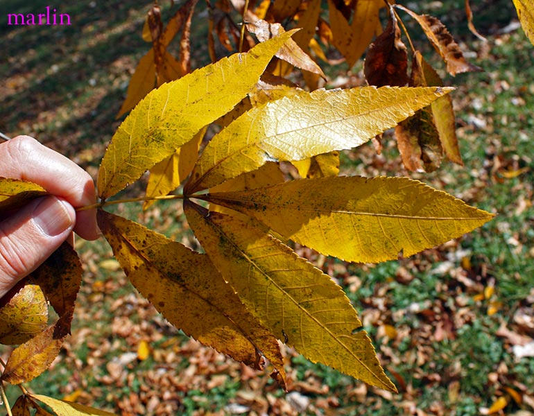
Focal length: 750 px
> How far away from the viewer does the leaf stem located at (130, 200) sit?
Close to 0.323 m.
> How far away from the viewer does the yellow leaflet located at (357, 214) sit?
Close to 0.294 m.
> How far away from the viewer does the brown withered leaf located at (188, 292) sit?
Close to 0.312 m.
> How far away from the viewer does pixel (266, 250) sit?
Close to 0.292 m.
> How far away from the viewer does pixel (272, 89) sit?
Close to 0.345 m.
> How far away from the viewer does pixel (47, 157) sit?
Close to 0.419 m.
